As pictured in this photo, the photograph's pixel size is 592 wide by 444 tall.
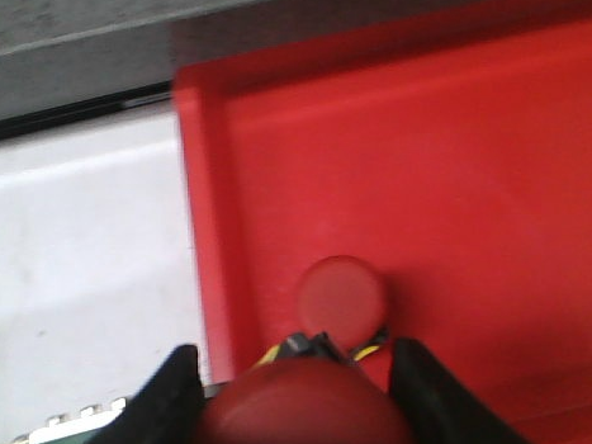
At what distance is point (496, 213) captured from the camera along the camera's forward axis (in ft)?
1.089

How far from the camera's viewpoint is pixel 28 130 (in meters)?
0.377

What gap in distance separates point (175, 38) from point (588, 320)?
0.242 metres

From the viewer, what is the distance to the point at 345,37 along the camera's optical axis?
329 millimetres

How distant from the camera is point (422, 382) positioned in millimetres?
95

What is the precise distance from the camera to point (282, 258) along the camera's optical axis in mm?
337

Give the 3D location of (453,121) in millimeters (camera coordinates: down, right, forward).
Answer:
(-56, 88, 350)

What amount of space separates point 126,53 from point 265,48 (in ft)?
0.232

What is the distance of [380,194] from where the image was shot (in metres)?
0.342

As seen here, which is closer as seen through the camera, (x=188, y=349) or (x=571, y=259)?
(x=188, y=349)

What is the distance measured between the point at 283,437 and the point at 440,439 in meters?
0.022

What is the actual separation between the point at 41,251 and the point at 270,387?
296mm

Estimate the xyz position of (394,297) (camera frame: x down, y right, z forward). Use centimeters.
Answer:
(3.9, 5.1, 32.5)

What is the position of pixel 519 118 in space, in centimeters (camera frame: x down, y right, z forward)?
(-5.7, 12.3, 34.6)

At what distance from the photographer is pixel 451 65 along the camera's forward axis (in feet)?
1.180

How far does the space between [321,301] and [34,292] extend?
18.3cm

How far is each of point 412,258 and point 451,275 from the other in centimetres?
2.2

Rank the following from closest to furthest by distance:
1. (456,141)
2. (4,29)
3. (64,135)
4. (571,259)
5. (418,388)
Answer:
(418,388)
(4,29)
(571,259)
(456,141)
(64,135)

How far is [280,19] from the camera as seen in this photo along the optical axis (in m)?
0.295

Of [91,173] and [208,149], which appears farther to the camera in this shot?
[91,173]

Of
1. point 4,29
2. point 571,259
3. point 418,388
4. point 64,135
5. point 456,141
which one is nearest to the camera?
point 418,388

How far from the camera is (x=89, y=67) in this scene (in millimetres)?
302
